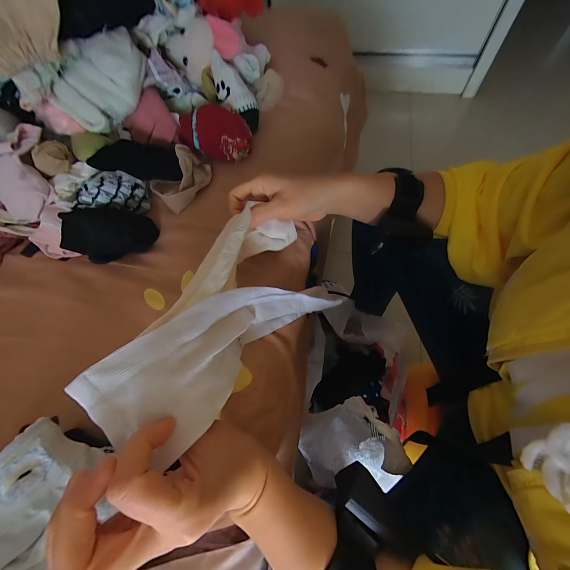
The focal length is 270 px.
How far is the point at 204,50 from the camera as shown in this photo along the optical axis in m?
0.396

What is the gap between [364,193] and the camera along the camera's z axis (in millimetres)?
323

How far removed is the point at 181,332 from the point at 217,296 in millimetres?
44

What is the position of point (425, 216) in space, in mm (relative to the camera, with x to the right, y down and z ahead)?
(184, -90, 351)

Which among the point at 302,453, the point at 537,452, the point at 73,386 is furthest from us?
the point at 302,453

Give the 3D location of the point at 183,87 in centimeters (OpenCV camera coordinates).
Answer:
(-15.7, -30.7, 41.6)

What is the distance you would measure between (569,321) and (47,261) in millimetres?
543

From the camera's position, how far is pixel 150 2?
1.171ft

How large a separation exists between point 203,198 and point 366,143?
125.3 cm

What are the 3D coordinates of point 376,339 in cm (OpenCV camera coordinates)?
(21.5, 12.7, 62.5)

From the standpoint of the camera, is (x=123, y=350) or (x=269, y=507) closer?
(x=123, y=350)

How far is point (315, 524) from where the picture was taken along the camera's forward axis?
0.203 m

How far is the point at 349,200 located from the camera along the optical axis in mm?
326

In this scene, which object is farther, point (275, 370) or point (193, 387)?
point (275, 370)

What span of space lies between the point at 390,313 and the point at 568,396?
433 millimetres

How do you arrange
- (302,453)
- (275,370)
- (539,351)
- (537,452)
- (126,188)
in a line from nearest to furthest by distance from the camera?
(537,452)
(539,351)
(275,370)
(126,188)
(302,453)

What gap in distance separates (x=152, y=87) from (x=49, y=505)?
48.4 cm

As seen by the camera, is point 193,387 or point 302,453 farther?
point 302,453

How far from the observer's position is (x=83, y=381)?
16.6cm

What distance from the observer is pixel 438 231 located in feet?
1.188

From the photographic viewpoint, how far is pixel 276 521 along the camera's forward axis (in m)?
0.198

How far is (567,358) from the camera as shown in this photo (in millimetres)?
189

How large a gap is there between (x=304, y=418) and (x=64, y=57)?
1.946 feet
